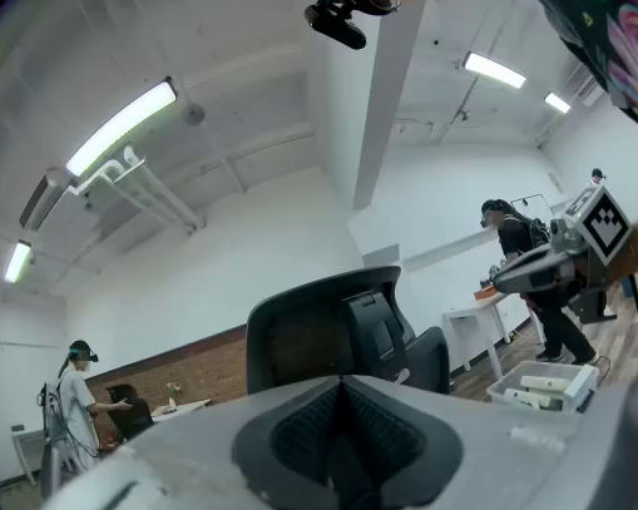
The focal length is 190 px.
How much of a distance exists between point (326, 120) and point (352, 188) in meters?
0.647

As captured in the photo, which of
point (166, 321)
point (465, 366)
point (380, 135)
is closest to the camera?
point (380, 135)

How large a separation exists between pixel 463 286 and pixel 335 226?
62.86 inches

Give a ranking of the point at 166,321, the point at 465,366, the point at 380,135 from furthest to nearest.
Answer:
1. the point at 166,321
2. the point at 465,366
3. the point at 380,135

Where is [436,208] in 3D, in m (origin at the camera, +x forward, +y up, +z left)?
(2.016, 0.591, -1.402)

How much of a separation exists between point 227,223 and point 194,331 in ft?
4.065

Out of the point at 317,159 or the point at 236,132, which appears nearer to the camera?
the point at 236,132

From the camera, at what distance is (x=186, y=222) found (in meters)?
1.974

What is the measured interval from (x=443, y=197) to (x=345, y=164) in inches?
55.82

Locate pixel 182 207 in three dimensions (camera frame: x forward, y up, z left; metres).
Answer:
(1.746, 0.519, 1.415)

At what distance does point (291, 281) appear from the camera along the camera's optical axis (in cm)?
184.0

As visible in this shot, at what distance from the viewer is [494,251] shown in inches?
72.96

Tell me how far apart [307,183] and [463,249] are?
2.028m

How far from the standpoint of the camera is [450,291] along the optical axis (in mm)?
1747

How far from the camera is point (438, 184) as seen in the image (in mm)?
2127

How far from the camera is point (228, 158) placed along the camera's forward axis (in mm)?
1836

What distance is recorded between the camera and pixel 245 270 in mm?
1902

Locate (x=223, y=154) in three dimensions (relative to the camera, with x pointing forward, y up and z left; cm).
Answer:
(171.1, 101.2, 95.1)

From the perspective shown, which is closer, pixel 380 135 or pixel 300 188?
pixel 380 135

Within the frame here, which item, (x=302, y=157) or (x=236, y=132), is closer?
(x=236, y=132)

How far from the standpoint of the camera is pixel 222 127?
5.102 feet

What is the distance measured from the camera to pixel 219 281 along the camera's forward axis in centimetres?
187.4

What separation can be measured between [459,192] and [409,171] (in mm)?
734
